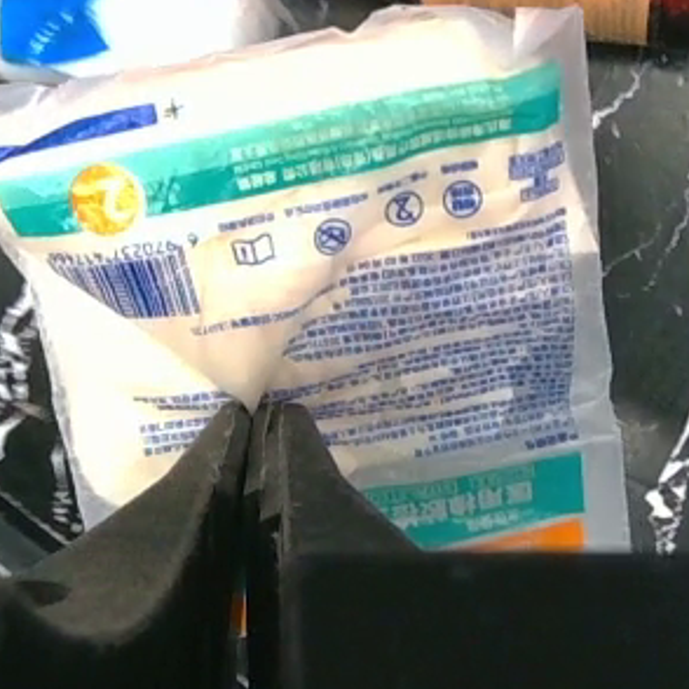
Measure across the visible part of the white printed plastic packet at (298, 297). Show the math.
Actual size: about 8.0 cm
Edges: (40, 322), (598, 270)
Size in the image = sqrt((598 - 40)^2 + (322 - 270)^2) = 560 px
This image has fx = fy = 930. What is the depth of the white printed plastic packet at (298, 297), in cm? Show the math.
Distance = focal length * actual size / size in the image = 930 * 8.0 / 560 = 13.3 cm
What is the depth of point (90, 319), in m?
0.131
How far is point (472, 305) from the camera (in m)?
0.130
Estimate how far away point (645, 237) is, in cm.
22.6
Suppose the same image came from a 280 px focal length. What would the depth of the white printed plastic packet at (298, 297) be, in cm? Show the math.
Distance = focal length * actual size / size in the image = 280 * 8.0 / 560 = 4.0 cm
